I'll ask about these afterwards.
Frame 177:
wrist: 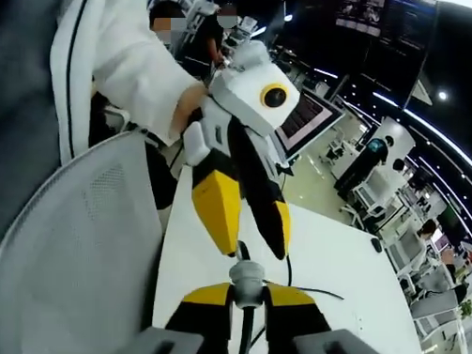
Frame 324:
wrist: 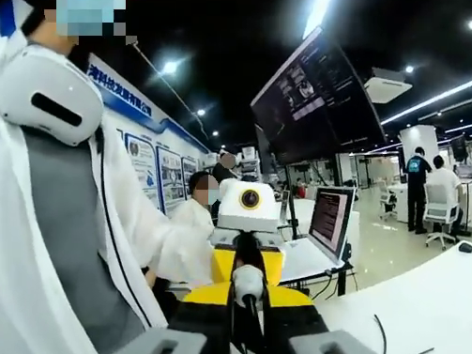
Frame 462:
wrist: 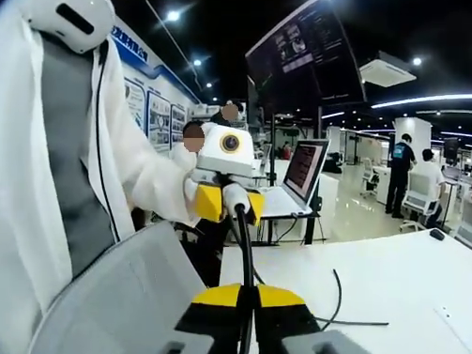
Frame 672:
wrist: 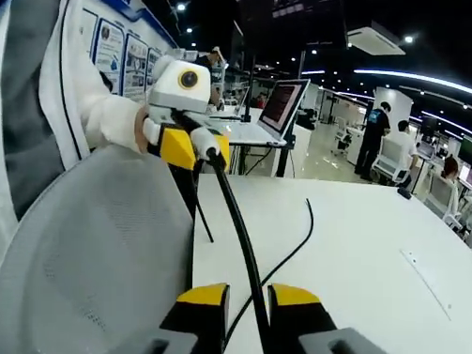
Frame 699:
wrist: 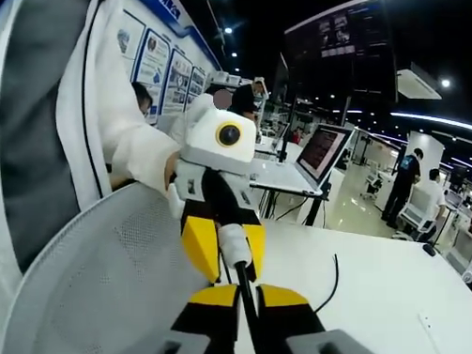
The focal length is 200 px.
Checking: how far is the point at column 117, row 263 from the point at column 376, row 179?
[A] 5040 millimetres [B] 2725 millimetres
[A]
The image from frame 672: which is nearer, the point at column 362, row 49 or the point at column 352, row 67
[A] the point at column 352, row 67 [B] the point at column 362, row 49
[B]
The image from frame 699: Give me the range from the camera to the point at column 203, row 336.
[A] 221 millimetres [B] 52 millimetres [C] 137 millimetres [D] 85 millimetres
[B]
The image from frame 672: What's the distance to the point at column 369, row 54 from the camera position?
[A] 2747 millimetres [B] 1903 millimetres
[A]
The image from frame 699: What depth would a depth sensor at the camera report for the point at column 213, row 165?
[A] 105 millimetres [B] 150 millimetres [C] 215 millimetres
[C]
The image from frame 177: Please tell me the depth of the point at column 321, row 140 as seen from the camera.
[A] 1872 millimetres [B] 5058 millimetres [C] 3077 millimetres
[B]
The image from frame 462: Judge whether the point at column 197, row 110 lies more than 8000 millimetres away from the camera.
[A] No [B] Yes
[A]
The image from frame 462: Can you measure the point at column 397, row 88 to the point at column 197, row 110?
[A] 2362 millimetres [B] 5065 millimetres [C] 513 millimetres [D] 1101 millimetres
[B]
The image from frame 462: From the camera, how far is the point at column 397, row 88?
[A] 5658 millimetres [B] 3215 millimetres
[B]
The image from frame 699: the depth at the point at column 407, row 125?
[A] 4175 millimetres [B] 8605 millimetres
[A]
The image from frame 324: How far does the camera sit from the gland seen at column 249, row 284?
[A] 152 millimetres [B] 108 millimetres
[B]
